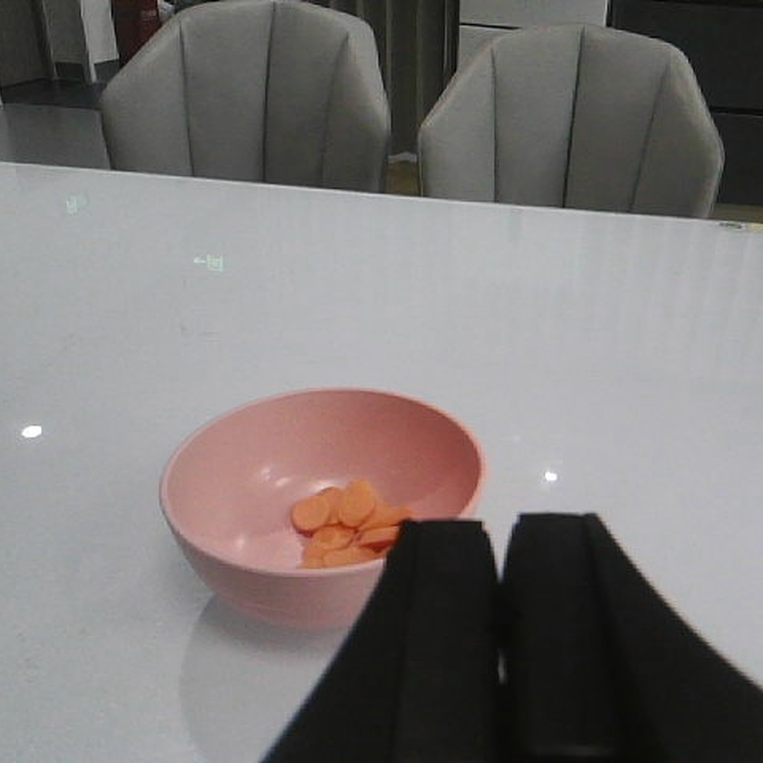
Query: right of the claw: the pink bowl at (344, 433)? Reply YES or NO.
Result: NO
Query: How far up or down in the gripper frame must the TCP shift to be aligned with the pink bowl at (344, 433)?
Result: 4.0 inches down
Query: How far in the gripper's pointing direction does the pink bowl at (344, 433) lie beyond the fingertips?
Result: 10.2 inches
